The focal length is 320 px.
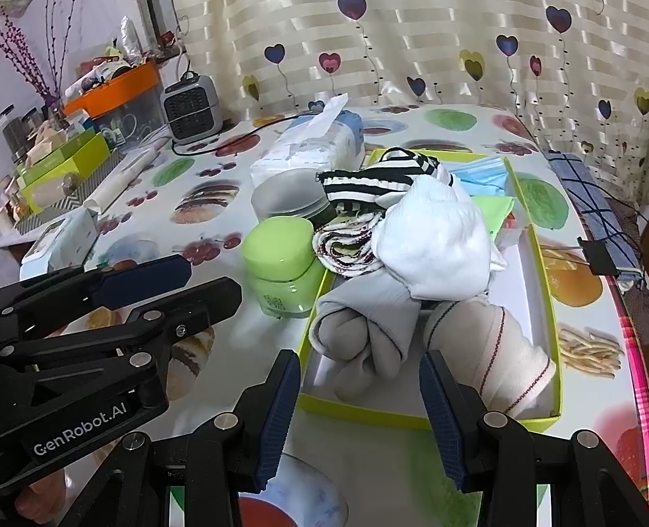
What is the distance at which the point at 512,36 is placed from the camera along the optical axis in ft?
1.424

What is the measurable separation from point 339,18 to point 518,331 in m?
0.703

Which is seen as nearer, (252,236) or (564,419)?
(564,419)

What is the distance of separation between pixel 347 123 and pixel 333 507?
0.346 m

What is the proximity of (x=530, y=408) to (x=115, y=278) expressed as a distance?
222 mm

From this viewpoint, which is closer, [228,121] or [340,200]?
[340,200]

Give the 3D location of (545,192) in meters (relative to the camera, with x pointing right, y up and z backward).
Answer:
(0.244, 0.084, -0.293)

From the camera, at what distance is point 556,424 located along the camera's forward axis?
0.453ft

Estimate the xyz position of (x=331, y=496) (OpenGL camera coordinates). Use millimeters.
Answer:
(1, -127, -144)

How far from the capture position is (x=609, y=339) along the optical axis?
163 mm

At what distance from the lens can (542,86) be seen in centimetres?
52.1

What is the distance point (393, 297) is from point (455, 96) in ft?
2.088

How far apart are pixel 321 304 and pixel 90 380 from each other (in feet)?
0.459

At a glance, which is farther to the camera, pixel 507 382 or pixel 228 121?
pixel 228 121

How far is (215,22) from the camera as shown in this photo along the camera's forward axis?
539 mm

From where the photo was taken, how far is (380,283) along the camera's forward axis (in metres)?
0.179

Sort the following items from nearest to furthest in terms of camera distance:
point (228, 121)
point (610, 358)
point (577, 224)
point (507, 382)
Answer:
point (507, 382), point (610, 358), point (577, 224), point (228, 121)

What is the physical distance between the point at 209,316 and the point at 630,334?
28.5 centimetres

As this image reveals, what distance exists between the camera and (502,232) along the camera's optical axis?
0.222 metres

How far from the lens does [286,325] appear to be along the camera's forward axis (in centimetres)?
23.7

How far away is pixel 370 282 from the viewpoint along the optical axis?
0.183m

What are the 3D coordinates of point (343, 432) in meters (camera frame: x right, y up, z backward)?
(0.010, -0.099, -0.171)

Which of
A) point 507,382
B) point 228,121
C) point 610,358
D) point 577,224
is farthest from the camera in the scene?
point 228,121
